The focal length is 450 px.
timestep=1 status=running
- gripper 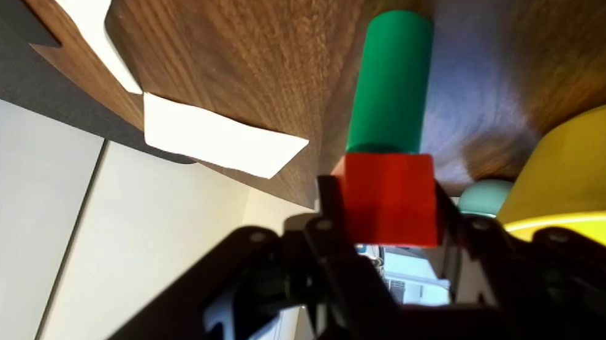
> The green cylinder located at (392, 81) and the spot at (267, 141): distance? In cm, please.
19.2 cm.
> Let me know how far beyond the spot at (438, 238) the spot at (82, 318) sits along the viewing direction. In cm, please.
125.6 cm.
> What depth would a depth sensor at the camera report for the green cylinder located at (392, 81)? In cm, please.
17.4 cm.
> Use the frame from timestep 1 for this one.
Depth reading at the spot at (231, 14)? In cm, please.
20.9 cm.
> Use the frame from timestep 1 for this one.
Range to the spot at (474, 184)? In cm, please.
35.0 cm.
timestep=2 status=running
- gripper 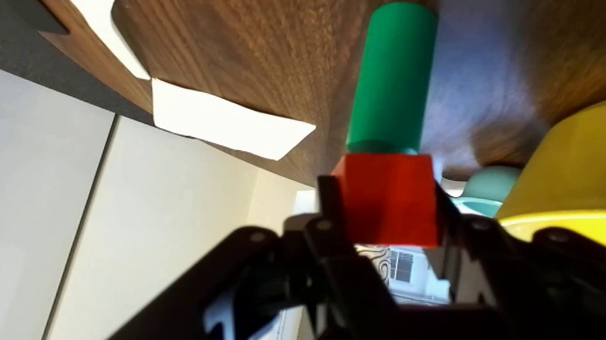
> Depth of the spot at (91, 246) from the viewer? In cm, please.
143.6 cm.
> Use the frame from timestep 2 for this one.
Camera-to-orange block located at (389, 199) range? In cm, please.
14.4 cm.
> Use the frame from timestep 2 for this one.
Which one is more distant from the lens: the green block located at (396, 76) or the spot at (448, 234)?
The green block located at (396, 76).
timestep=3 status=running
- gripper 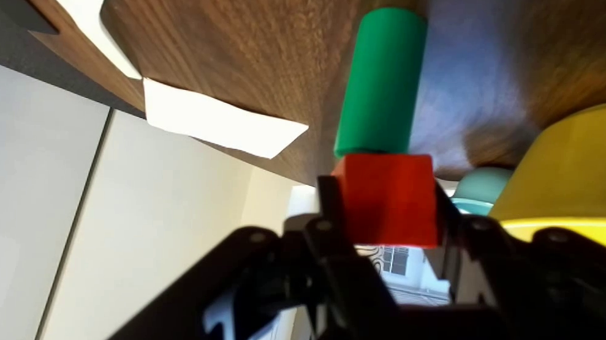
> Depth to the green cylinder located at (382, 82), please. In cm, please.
17.3 cm.
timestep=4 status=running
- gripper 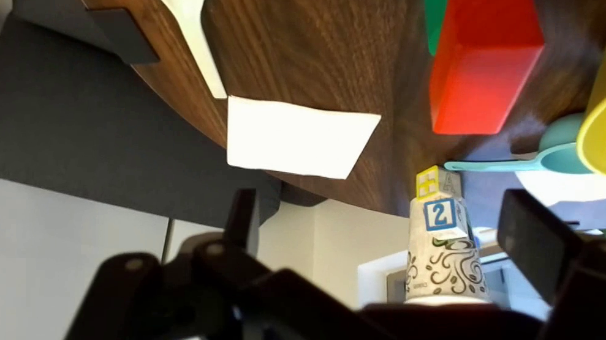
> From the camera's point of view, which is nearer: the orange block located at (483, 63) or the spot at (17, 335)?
The orange block located at (483, 63).
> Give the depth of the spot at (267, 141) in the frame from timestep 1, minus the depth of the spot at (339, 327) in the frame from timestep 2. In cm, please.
26.8 cm.
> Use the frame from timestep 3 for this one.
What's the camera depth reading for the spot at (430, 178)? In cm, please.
14.7 cm.
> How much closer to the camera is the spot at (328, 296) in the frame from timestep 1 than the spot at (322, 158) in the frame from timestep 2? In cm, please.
32.8 cm.
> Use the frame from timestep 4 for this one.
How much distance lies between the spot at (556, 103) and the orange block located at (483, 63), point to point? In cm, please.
21.6 cm.
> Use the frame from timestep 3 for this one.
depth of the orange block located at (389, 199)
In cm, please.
14.4 cm.
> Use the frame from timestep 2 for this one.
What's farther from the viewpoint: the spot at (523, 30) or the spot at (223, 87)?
The spot at (223, 87).
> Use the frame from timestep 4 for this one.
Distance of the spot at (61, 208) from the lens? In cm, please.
135.9 cm.
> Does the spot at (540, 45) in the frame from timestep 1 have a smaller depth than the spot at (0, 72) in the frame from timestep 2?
Yes.
